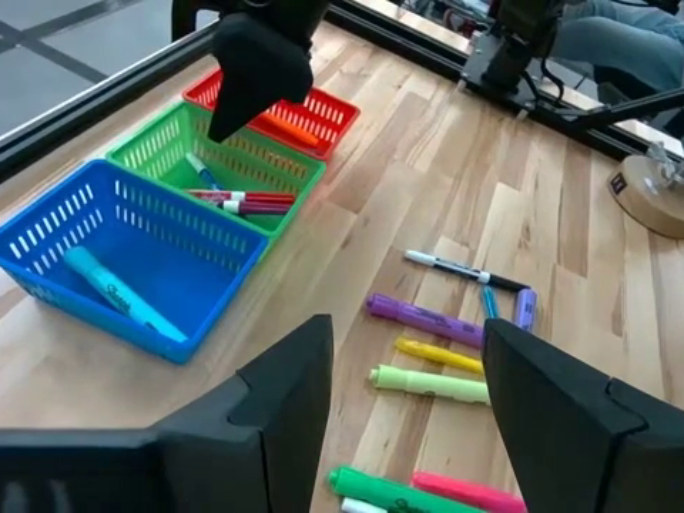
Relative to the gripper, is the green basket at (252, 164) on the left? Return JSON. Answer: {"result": true}
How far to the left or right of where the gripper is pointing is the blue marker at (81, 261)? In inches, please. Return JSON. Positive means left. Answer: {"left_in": 9.2}
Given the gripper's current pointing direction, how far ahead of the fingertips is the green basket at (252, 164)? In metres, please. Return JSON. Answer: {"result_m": 0.364}
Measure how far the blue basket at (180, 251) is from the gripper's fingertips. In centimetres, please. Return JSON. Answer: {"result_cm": 33.6}
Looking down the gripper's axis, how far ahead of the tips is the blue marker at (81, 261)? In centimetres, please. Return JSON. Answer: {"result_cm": 22.8}
